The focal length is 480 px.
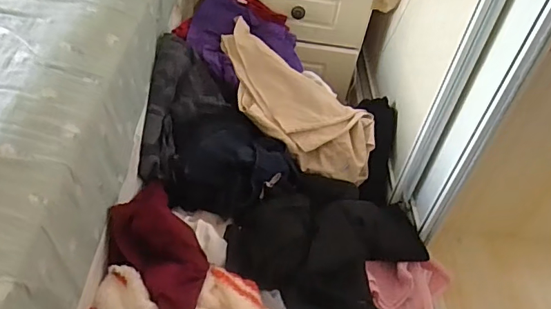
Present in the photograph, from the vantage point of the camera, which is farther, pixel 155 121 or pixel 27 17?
pixel 155 121

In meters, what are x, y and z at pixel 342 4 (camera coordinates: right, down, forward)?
(0.172, -0.383, 1.213)

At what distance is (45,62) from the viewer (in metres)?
0.66

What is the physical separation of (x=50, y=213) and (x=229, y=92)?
0.55m

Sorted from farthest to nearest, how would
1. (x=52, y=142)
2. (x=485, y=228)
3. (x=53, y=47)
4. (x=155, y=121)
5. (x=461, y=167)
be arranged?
(x=485, y=228) → (x=155, y=121) → (x=461, y=167) → (x=53, y=47) → (x=52, y=142)

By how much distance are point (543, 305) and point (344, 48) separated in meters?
0.77

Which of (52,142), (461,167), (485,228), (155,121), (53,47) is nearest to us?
(52,142)

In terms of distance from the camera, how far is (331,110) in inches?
41.69

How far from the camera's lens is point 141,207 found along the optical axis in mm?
697

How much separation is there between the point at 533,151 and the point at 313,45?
0.59 metres

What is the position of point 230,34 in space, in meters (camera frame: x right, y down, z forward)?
(-0.106, -0.282, 1.113)

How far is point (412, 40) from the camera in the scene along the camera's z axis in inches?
44.69

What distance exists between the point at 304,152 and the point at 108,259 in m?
0.48

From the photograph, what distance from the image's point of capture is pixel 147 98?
90.4cm

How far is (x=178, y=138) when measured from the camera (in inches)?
36.43

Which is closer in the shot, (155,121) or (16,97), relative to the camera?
(16,97)

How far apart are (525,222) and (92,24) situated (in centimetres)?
94.4

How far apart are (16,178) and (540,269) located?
1017mm

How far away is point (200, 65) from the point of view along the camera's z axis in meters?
1.02

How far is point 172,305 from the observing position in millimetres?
610

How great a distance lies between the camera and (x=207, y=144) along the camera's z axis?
0.92 metres

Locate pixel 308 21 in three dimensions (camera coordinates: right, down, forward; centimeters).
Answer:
(8.4, -34.2, 121.8)
